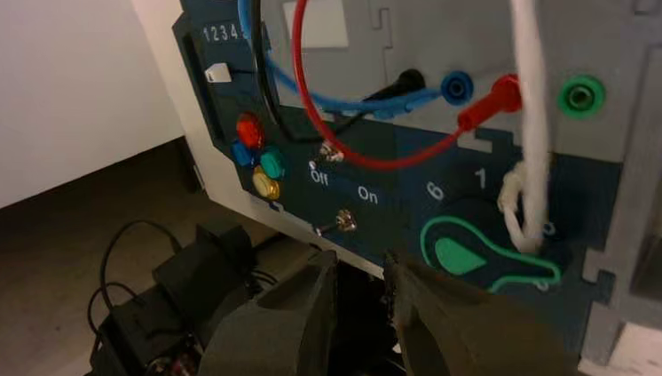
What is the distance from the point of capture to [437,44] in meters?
0.159

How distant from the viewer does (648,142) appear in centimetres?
11.3

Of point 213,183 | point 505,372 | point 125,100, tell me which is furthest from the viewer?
point 213,183

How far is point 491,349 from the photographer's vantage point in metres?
0.069

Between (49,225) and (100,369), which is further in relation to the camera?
(49,225)

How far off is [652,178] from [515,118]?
48 mm

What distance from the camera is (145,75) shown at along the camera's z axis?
662 mm

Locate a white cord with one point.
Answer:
[531,116]

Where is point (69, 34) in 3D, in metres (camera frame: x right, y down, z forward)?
(-0.398, -0.234, 0.583)

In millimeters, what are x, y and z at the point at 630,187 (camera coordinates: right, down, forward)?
(99, 0, 122)

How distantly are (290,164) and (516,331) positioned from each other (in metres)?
0.238

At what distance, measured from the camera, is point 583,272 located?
0.145 m

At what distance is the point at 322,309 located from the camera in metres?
0.090

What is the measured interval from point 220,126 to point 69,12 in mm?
412

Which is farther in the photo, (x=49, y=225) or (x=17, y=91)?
(x=49, y=225)

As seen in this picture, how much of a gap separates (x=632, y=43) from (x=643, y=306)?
9.2cm

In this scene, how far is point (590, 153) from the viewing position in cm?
12.7

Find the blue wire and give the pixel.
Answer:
(405, 99)

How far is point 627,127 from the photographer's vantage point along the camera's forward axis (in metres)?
0.115
